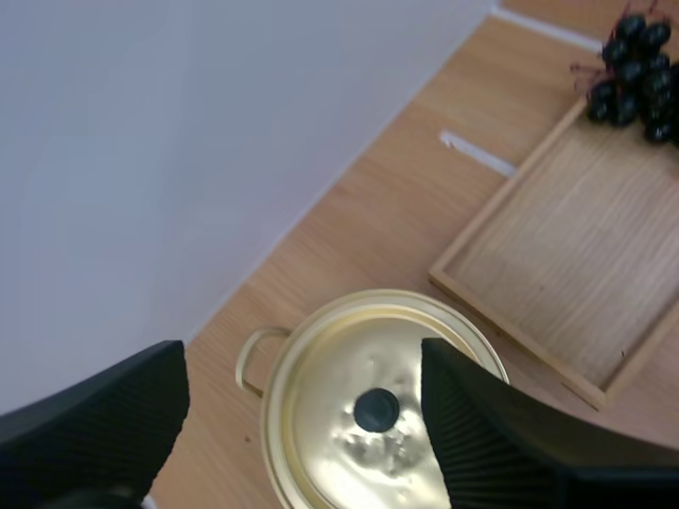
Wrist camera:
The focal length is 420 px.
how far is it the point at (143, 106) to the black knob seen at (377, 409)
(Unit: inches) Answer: 9.6 inches
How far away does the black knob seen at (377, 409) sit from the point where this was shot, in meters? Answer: 0.279 meters
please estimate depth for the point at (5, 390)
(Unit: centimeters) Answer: 29.3 centimeters
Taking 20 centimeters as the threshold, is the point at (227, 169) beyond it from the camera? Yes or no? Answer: Yes
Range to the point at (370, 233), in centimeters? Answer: 45.4 centimeters
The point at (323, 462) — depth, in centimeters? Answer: 30.2 centimeters
